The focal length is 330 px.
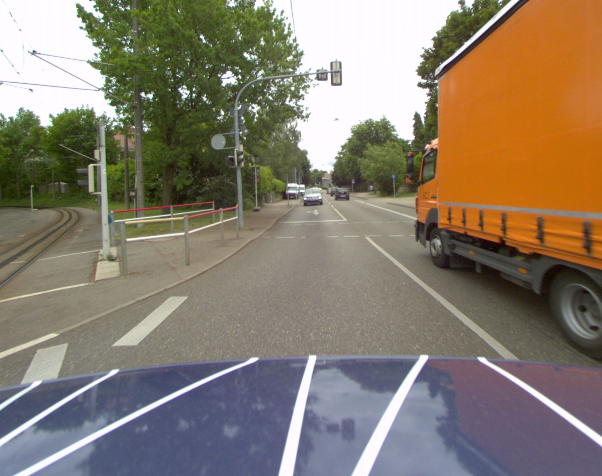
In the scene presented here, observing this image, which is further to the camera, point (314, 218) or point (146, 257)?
point (314, 218)

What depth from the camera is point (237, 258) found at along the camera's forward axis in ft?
26.1

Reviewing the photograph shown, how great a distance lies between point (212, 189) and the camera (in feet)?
79.9

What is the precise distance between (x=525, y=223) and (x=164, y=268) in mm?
6414

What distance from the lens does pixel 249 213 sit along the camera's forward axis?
21670 mm

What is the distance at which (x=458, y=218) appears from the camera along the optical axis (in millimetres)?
5163

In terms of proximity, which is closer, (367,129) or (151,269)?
(151,269)

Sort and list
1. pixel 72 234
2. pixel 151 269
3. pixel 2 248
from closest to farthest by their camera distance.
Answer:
pixel 151 269 < pixel 2 248 < pixel 72 234

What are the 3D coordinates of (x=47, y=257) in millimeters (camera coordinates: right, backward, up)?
(-7080, -9735, -506)

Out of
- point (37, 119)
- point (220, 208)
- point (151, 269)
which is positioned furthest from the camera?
point (37, 119)

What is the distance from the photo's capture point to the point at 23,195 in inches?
2414

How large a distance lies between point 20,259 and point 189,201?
1625 cm

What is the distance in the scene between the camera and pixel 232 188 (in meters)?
24.0

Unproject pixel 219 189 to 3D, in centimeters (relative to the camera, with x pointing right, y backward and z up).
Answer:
(-588, -2407, 363)

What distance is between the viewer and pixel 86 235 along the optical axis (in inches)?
565

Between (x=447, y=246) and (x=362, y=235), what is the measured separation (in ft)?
15.9

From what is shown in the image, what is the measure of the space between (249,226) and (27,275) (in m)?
7.84

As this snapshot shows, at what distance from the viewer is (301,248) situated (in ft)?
29.9

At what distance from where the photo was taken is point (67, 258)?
9303 millimetres

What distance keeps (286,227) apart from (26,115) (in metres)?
68.4

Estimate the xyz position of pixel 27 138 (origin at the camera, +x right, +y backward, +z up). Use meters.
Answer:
(-46.82, -56.67, 17.19)

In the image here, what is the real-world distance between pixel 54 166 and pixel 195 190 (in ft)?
117

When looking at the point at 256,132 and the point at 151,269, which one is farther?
the point at 256,132
